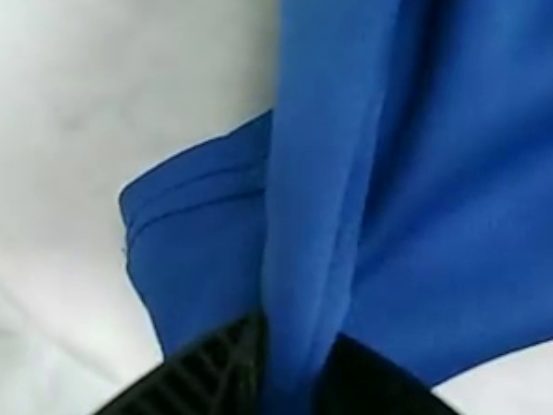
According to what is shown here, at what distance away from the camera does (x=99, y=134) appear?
0.195 metres

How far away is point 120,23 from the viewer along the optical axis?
7.35 inches

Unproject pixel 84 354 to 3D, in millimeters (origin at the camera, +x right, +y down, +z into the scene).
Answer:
(-48, 37, 214)

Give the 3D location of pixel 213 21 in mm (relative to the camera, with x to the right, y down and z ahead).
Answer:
(-14, -40, 184)

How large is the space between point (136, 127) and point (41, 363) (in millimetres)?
67

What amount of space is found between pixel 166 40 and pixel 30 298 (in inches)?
2.91

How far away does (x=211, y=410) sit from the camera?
0.109 meters

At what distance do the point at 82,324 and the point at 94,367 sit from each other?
1.2 centimetres

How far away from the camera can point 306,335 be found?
4.98 inches

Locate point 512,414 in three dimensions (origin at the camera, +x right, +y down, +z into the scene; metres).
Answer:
(0.058, 0.051, 0.202)

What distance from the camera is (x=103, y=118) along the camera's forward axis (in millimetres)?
194

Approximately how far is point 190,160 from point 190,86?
1.7cm

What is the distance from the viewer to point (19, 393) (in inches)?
8.61

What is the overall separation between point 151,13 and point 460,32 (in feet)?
0.224

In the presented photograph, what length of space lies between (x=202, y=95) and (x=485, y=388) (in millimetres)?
97

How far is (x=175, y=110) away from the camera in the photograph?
7.52 inches

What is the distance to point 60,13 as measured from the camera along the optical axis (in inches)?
7.40

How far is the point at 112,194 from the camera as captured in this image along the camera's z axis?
0.200 meters
